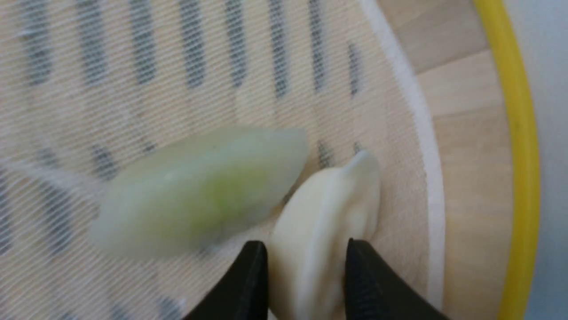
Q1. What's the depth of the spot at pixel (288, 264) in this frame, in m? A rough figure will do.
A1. About 0.12 metres from the camera.

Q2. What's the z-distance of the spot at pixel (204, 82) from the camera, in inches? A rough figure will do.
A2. Approximately 5 inches.

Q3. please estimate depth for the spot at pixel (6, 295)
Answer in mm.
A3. Depth: 105 millimetres.

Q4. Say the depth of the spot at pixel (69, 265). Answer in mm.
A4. Around 111 millimetres.

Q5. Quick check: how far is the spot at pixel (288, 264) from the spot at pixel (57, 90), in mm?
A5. Best guess: 80 millimetres.

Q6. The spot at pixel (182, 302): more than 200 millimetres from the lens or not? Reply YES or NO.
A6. NO

